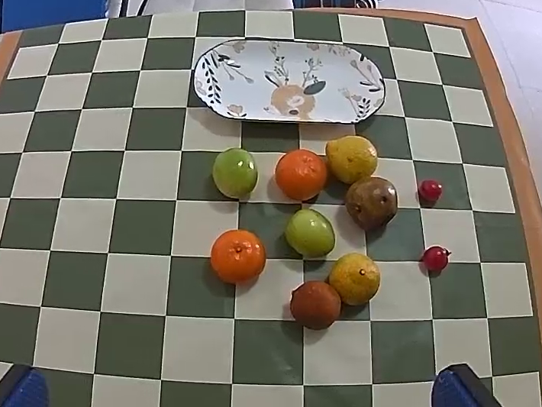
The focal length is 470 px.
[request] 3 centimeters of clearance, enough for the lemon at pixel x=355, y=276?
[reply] no
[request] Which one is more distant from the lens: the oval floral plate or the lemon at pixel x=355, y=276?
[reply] the oval floral plate
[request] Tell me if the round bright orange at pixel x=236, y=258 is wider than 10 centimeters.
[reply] no
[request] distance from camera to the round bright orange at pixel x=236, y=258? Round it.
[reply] 52 centimeters
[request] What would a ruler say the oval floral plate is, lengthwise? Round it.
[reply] 28 centimeters
